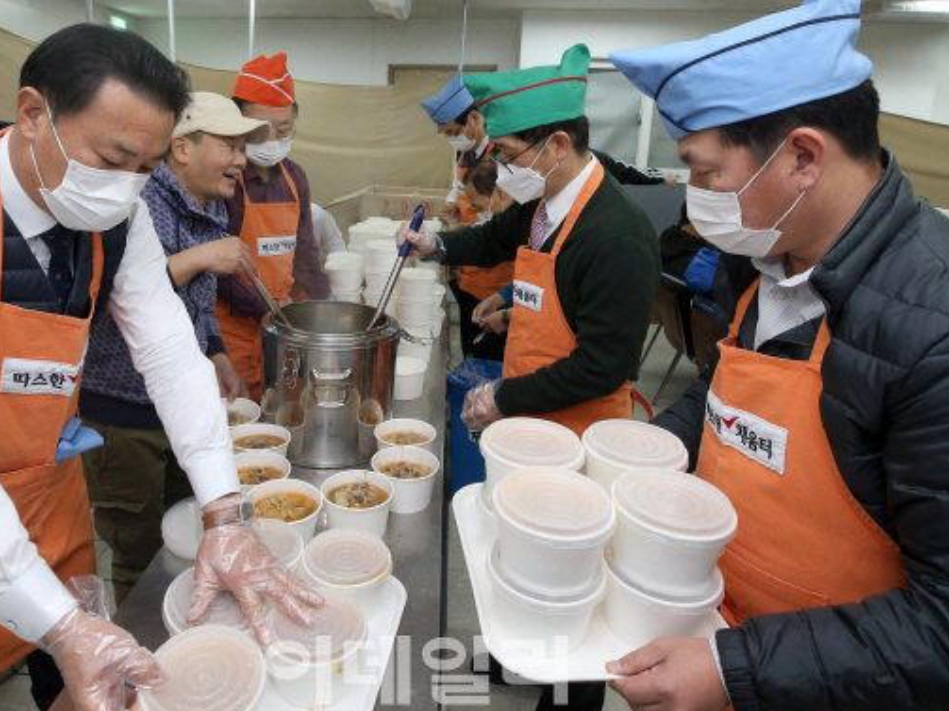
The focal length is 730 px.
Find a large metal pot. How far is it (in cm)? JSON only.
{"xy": [329, 380], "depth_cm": 133.4}
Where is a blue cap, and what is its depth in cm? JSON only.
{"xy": [757, 63], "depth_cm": 82.2}
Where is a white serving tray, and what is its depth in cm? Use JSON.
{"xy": [523, 657], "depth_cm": 84.0}
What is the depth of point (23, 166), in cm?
97.1
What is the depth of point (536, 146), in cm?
151.6
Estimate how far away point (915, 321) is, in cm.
74.8
